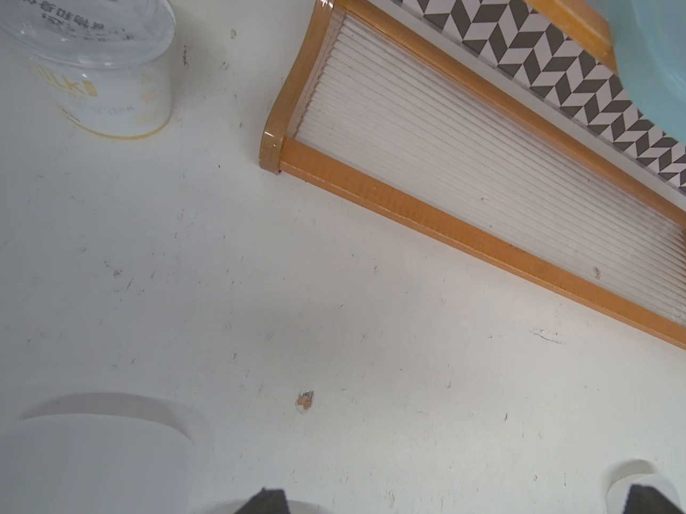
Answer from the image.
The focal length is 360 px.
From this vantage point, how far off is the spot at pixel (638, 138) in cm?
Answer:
around 45.1 cm
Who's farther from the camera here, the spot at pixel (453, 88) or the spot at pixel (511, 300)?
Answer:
the spot at pixel (453, 88)
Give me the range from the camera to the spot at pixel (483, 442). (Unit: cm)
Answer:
around 23.5 cm
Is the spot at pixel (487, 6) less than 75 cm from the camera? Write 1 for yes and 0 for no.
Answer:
1
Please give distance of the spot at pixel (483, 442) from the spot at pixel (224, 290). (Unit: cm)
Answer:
around 19.9 cm
